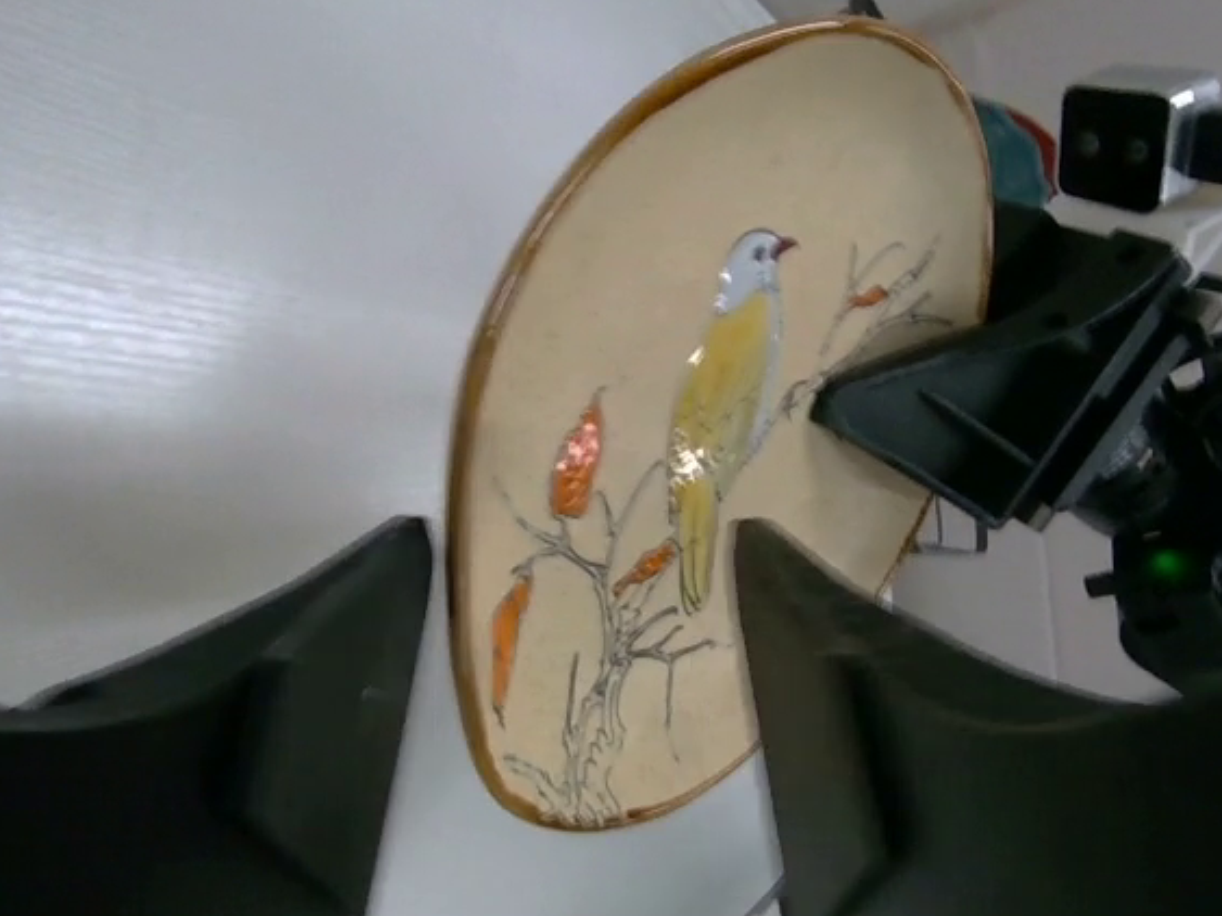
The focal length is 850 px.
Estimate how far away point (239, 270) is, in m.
0.288
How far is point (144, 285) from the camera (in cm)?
26.0
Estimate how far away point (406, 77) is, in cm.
36.8
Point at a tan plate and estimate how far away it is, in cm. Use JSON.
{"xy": [775, 215], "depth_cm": 18.3}
